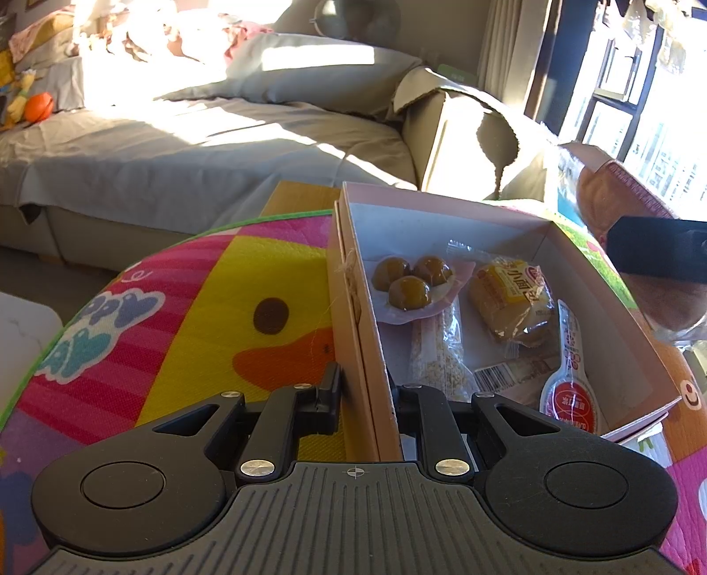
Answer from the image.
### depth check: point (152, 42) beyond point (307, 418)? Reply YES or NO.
YES

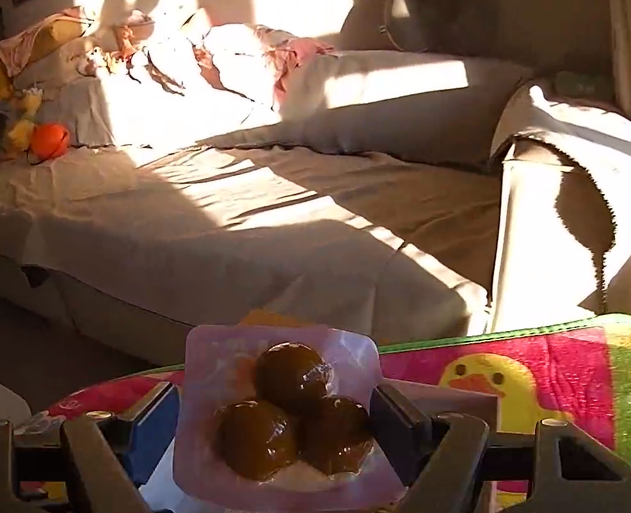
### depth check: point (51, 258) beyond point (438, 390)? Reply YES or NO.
YES

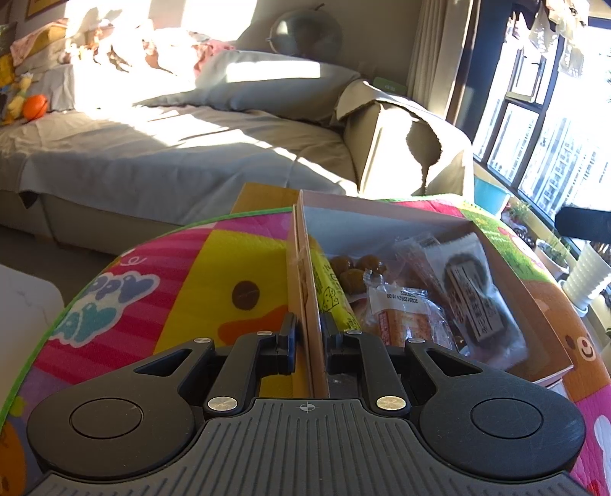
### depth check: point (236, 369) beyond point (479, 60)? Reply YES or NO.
NO

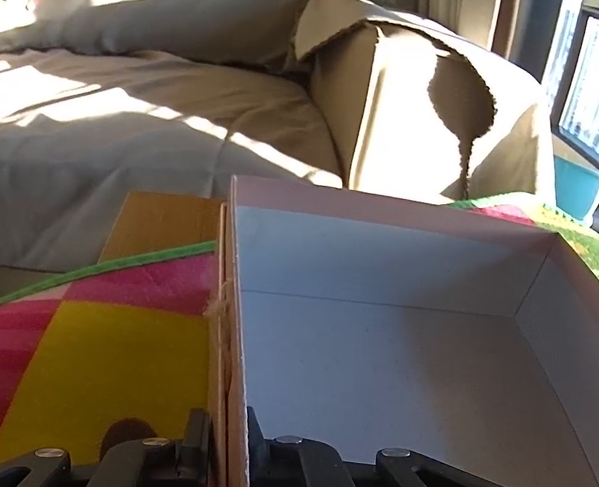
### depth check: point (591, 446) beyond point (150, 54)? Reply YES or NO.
NO

